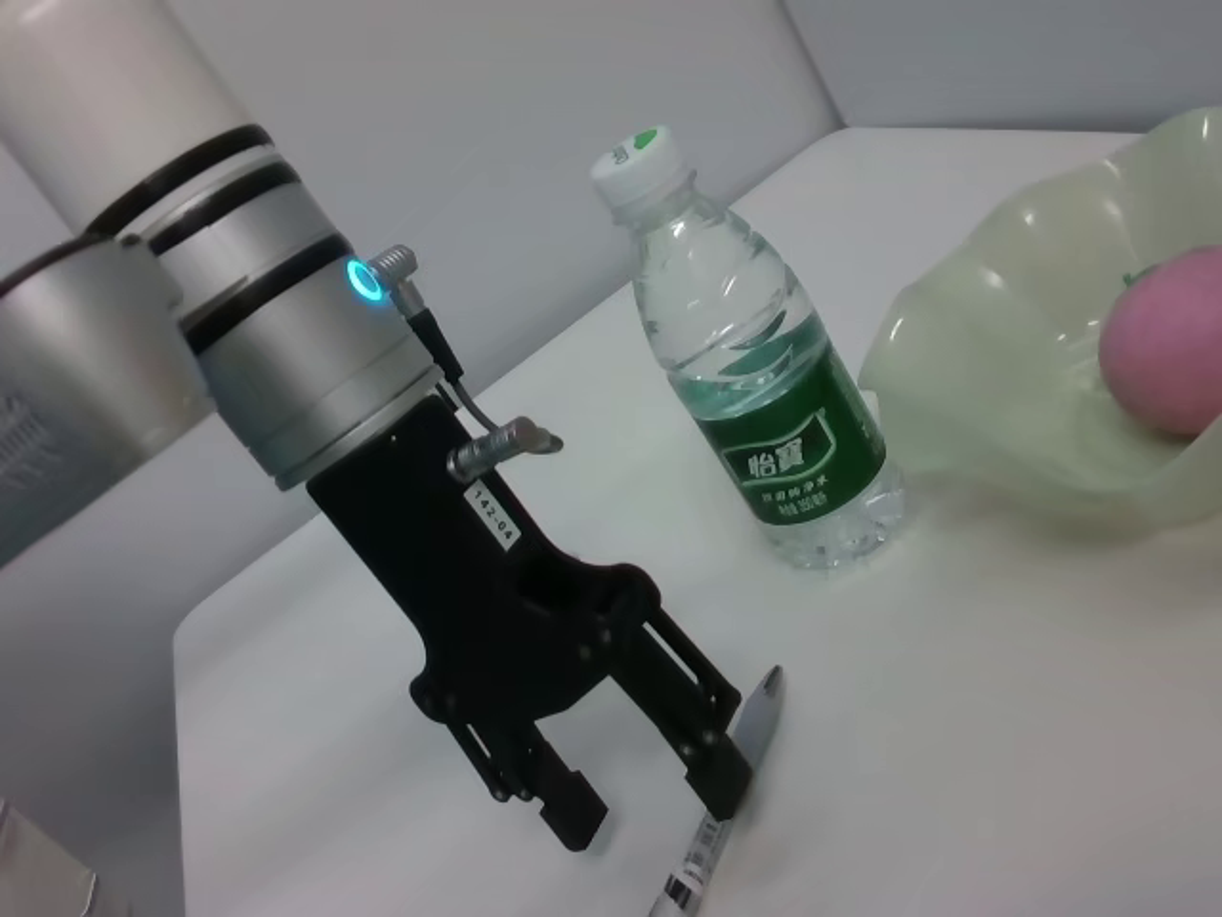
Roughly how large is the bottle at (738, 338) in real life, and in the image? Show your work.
Real span ≈ 17.9 cm
Edges: (626, 139), (861, 557)
Span in pixels = √((861 - 626)² + (557 - 139)²) = 480 px
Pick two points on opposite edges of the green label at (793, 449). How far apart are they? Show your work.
Real span ≈ 5.4 cm
Edges: (737, 482), (865, 409)
Span in pixels = √((865 - 737)² + (482 - 409)²) = 147 px
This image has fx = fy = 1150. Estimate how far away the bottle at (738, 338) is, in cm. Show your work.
Depth = focal length · real span / span in pixels = 1150 · 17.9 / 480 = 42.9 cm
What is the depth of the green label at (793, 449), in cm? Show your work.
Depth = focal length · real span / span in pixels = 1150 · 5.4 / 147 = 42.2 cm
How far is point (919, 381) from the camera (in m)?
0.450
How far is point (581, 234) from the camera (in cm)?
83.9
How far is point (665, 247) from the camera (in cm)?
39.8
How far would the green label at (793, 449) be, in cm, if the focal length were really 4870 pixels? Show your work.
Depth = focal length · real span / span in pixels = 4870 · 5.4 / 147 = 178.9 cm
